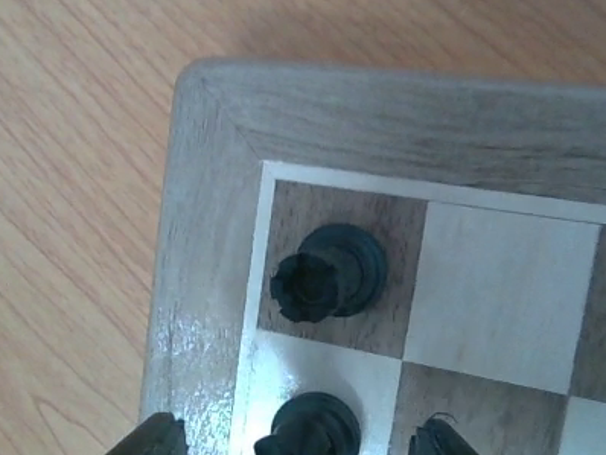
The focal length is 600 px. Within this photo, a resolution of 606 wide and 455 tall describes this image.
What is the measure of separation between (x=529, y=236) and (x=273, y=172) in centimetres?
4.9

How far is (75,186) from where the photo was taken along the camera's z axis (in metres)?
0.160

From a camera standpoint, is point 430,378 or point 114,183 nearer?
point 430,378

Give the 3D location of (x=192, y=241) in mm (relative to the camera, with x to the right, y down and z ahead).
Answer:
(-23, 3, 124)

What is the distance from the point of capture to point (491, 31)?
12.9cm

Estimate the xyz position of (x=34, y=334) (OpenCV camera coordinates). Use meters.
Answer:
(-0.076, 0.030, 0.166)

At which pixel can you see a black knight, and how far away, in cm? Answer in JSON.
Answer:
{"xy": [308, 451], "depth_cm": 10.2}

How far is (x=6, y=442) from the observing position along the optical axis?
171 mm

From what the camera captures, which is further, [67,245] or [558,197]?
[67,245]

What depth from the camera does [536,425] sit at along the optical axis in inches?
4.19

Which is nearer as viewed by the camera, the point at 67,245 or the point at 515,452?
the point at 515,452

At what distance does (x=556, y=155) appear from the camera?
0.103 m

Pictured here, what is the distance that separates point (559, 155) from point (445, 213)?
0.022 meters

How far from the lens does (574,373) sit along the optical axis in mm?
104

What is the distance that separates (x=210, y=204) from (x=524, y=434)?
7.4 cm

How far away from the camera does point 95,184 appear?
0.158 meters

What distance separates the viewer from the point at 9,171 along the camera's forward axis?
166 mm

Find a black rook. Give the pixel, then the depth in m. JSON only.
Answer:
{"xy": [329, 274], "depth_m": 0.089}

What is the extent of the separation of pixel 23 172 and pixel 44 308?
3.8 cm
